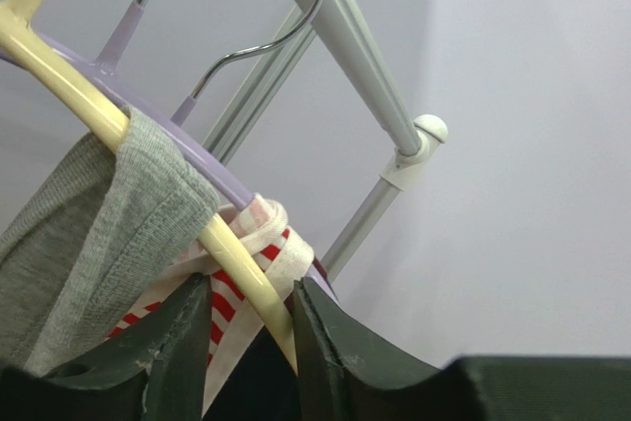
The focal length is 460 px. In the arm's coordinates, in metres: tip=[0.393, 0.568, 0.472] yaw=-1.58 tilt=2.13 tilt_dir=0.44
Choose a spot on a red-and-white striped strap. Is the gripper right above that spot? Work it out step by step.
Red-and-white striped strap: pixel (270, 229)
Where the gripper would land: (250, 288)
Offset right in the image ~ -0.006 m, after correcting for the viewing angle (in raw pixels, the point is right of the landing spot)
Offset up in the image ~ 0.000 m
Image right, in the arm's axes = (cos(yaw), sin(yaw)) = (cos(-1.58), sin(-1.58)) = (-0.009, -1.000)
Image up, in the arm's axes = (-sin(yaw), cos(yaw)) = (1.000, -0.009)
Move = offset right * image right + offset up * image up = -0.006 * (-0.009, -1.000) + 0.000 * (1.000, -0.009) = (0.000, 0.006) m
Goal = tip + move = (0.393, 0.568) + (0.000, 0.006) = (0.393, 0.574) m
Length of the move = sqrt(0.000**2 + 0.006**2) = 0.006 m
Lined up (within 0.02 m)? 0.006 < 0.02, so yes
